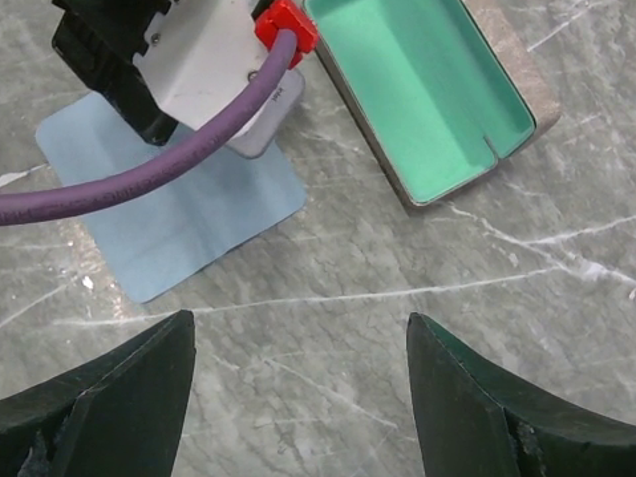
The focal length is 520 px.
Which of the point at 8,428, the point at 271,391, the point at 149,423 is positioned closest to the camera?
the point at 8,428

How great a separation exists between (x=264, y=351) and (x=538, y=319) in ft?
0.591

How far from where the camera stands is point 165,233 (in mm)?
338

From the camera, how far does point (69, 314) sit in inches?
12.81

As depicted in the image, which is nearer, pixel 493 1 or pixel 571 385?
pixel 493 1

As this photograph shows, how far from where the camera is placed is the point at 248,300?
33.3cm

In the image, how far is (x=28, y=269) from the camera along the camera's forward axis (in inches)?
12.95

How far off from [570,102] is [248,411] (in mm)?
303

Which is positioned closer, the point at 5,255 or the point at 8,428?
the point at 8,428

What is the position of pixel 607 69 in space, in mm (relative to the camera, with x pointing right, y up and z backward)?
(207, 120, -376)

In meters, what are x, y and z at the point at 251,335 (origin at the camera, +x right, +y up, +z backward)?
(-0.042, -0.062, -0.329)

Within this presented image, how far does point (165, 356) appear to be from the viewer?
0.120m

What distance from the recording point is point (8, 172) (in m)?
0.339

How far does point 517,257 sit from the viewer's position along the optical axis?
0.348m

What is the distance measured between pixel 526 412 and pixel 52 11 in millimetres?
398

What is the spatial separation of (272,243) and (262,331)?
0.186ft

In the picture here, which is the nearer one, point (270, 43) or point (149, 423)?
point (149, 423)

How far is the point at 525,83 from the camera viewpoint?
0.279 meters

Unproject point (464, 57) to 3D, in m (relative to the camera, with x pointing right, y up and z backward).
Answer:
(0.088, 0.109, -0.320)

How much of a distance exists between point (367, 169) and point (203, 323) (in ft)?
0.483

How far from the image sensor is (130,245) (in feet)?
1.099

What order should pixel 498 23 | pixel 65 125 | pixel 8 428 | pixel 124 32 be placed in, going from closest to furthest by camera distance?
pixel 8 428
pixel 124 32
pixel 498 23
pixel 65 125

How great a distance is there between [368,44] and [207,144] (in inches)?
9.74
